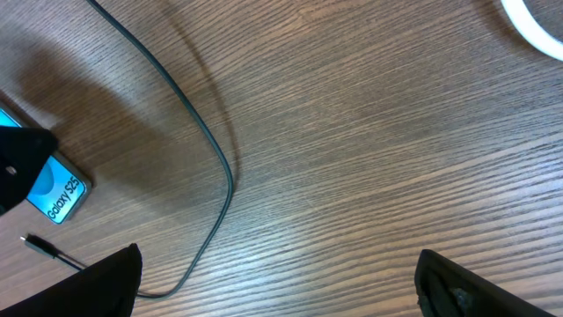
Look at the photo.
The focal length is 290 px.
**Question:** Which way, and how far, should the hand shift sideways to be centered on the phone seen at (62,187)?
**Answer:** The sideways correction needed to align the end effector with the phone seen at (62,187) is 19.4 centimetres left.

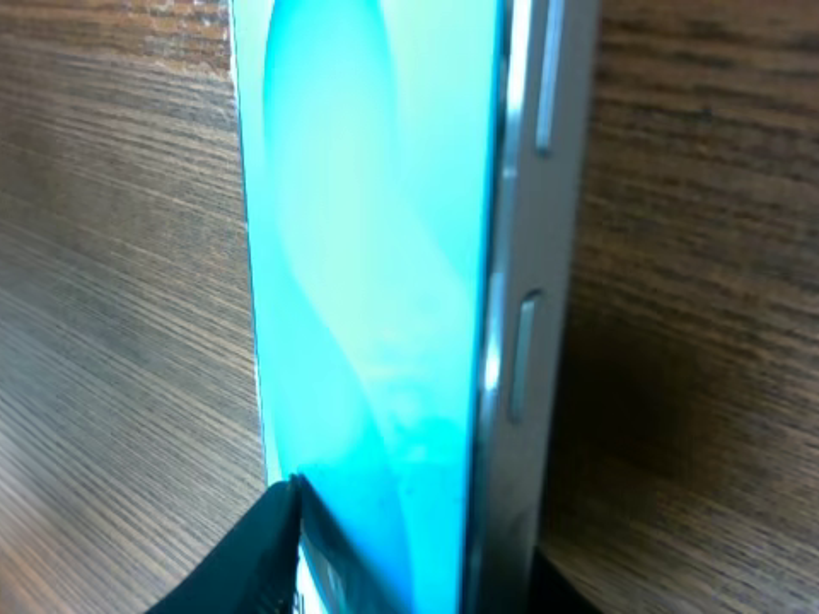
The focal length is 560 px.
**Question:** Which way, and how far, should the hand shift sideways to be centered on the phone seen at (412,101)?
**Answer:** The sideways correction needed to align the end effector with the phone seen at (412,101) is 0.4 centimetres right.

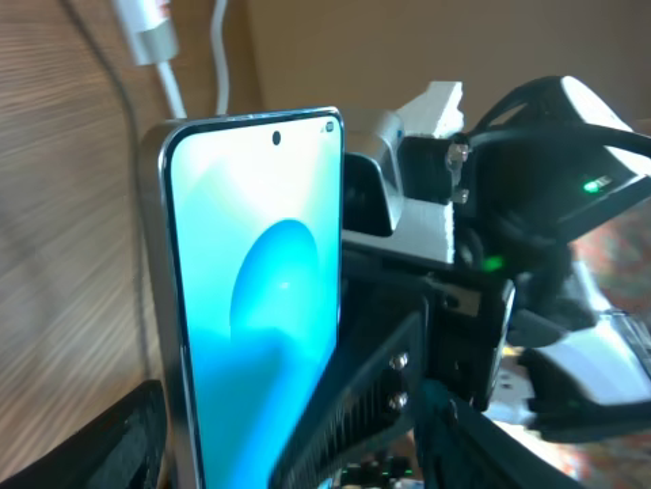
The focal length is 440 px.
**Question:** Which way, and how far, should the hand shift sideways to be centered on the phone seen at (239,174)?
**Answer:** The sideways correction needed to align the end effector with the phone seen at (239,174) is 1.1 centimetres left.

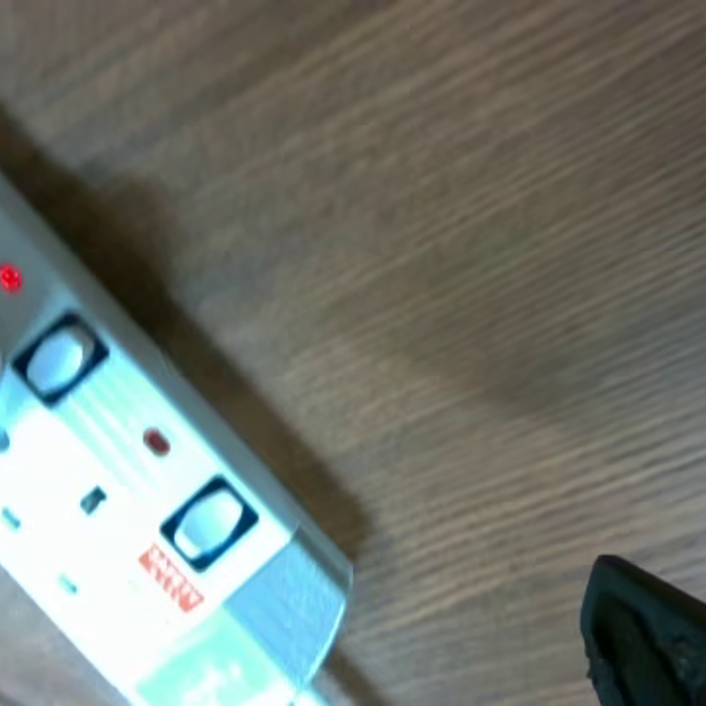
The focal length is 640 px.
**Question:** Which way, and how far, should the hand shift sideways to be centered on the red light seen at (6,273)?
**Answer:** The sideways correction needed to align the end effector with the red light seen at (6,273) is 6.7 centimetres left.

